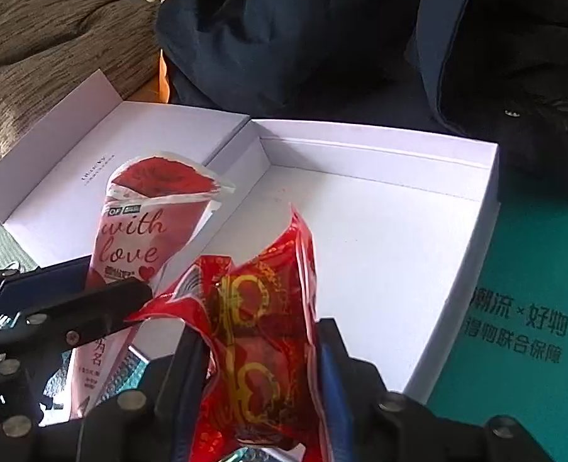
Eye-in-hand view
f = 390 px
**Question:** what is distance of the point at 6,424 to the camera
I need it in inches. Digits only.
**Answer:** 2.4

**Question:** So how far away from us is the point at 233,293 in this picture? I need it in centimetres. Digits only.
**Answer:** 12.0

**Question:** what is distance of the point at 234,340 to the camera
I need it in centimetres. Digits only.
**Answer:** 11.2

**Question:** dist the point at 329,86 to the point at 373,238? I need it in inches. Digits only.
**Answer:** 5.0

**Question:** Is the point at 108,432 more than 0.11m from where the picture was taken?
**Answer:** No

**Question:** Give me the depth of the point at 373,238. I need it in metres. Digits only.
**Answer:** 0.281

